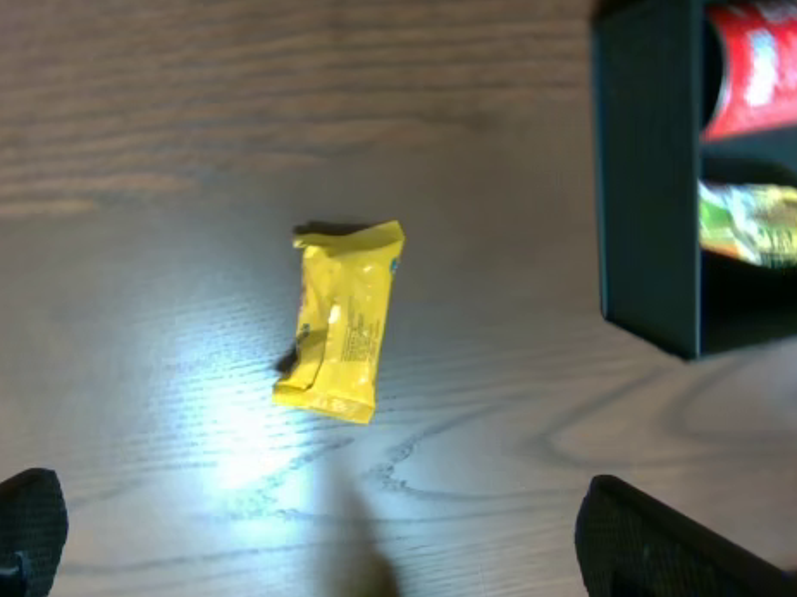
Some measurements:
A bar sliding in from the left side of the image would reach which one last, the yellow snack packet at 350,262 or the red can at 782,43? the red can
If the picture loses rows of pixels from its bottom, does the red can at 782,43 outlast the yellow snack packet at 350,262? yes
